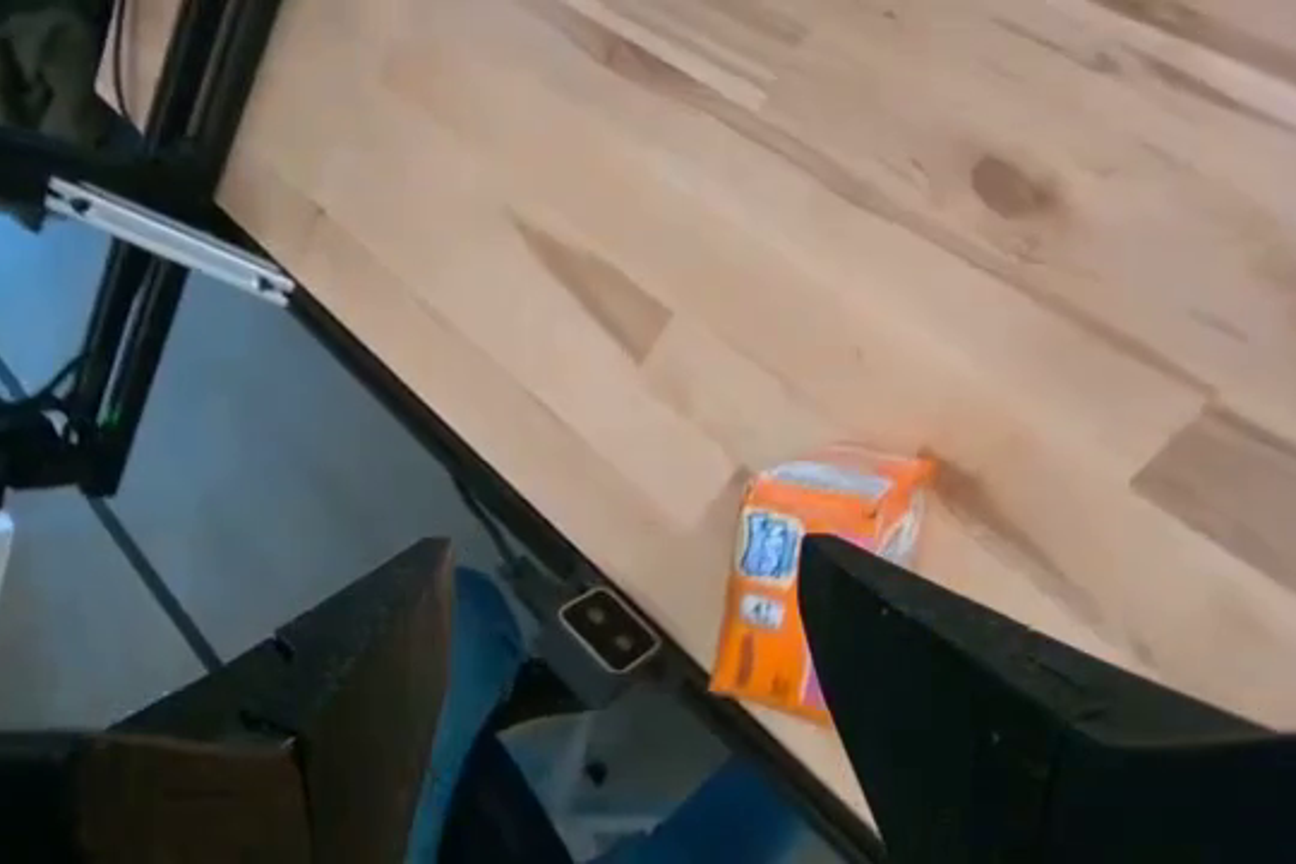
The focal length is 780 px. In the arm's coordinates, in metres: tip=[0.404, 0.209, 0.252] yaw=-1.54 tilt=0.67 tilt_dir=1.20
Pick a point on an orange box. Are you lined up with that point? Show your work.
Orange box: at (848, 493)
Going straight down, the gripper lands at: (962, 425)
Offset right in the picture ≈ -0.011 m
Offset up in the picture ≈ -0.012 m
Picture right, in the arm's axes = (cos(yaw), sin(yaw)) = (cos(-1.54), sin(-1.54)) = (0.031, -1.000)
Picture up, in the arm's axes = (-sin(yaw), cos(yaw)) = (1.000, 0.031)
Move = offset right × picture right + offset up × picture up = -0.011 × (0.031, -1.000) + (-0.012) × (1.000, 0.031) = (-0.012, 0.011) m
Goal = tip + move = (0.404, 0.209) + (-0.012, 0.011) = (0.392, 0.220) m
Length of the move = √((-0.012)² + 0.011²) = 0.016 m
Lined up (within 0.02 m)? 0.016 < 0.02, so yes
